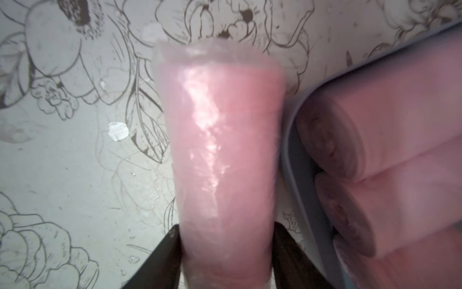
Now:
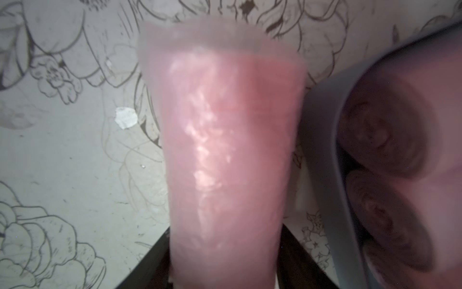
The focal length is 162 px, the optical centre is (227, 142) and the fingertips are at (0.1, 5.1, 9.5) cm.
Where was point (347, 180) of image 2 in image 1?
[315, 182]
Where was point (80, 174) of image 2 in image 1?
[75, 183]
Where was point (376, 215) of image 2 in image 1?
[337, 212]
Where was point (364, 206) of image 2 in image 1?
[329, 204]
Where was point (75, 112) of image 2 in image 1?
[72, 126]
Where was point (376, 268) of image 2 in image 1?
[342, 259]
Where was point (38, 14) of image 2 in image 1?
[39, 43]
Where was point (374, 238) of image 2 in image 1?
[338, 231]
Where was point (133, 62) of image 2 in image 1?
[125, 83]
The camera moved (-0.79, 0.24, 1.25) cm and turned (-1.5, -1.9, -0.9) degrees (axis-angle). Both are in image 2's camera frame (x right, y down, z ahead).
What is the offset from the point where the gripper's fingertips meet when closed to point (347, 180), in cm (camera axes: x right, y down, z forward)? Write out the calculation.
Same point in image 1: (315, 182)
Lens distortion: small
With the camera's turn undone = (315, 182) rotated by (1.5, 1.9, 0.9) degrees = (321, 180)
Shift in x = 321 − 347 = -26 px
Pixels from centre = 321 − 227 = 94 px
Depth = (focal length × move right − pixels from centre × move ahead) ÷ shift = (162 × (-0.79) − 94 × 1.25) ÷ (-26) = (-127.98 − 117.5) ÷ (-26) = -245.48 ÷ (-26) = 9.4 cm
Right of the camera = (x − centre x) × depth ÷ focal length = (347 − 227) × 9.4 ÷ 162 = 7.0 cm
Down from the camera = (y − centre y) × depth ÷ focal length = (180 − 142) × 9.4 ÷ 162 = 2.2 cm
From the fingertips = (right, down, depth) − fingertips = (7.0, 2.2, 9.4) − (0.1, 5.1, 9.5) = (6.9, -2.9, -0.1) cm
Would the fingertips close on that exact spot? no
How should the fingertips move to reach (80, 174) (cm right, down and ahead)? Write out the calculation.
Same point in image 1: (75, 183)
Lens distortion: small
With the camera's turn undone = (75, 183) rotated by (1.5, 1.9, 0.9) degrees = (85, 175)
Shift in x = 85 − 80 = 5 px, too small to triangulate
Depth ≈ 9.5 cm
Right of the camera = (x − centre x) × depth ÷ focal length = (80 − 227) × 9.5 ÷ 162 = -8.6 cm
Down from the camera = (y − centre y) × depth ÷ focal length = (174 − 142) × 9.5 ÷ 162 = 1.9 cm
From the fingertips = (right, down, depth) − fingertips = (-8.6, 1.9, 9.5) − (0.1, 5.1, 9.5) = (-8.7, -3.2, 0.0) cm
Would the fingertips close on that exact spot? no
